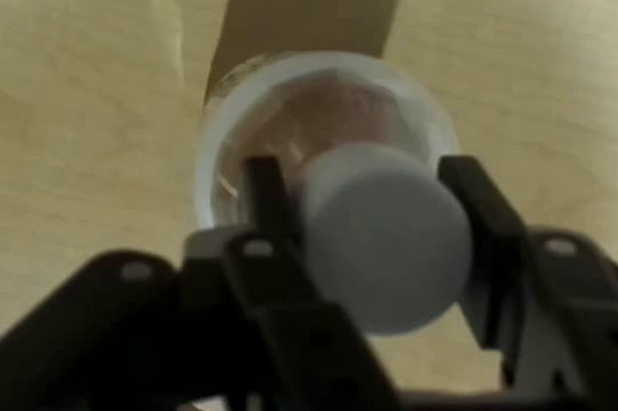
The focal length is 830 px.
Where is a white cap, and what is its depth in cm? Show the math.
Pixel: (384, 220)
Endpoints: (380, 144), (394, 332)
Apparent span = sqrt((394 - 380)**2 + (332 - 144)**2) = 189 px
Real span ~ 3.4 cm
Depth = focal length * real span / apparent span = 830 * 3.4 / 189 = 14.9 cm
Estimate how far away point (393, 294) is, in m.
0.15
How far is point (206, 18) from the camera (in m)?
0.35
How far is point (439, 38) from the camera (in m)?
0.35
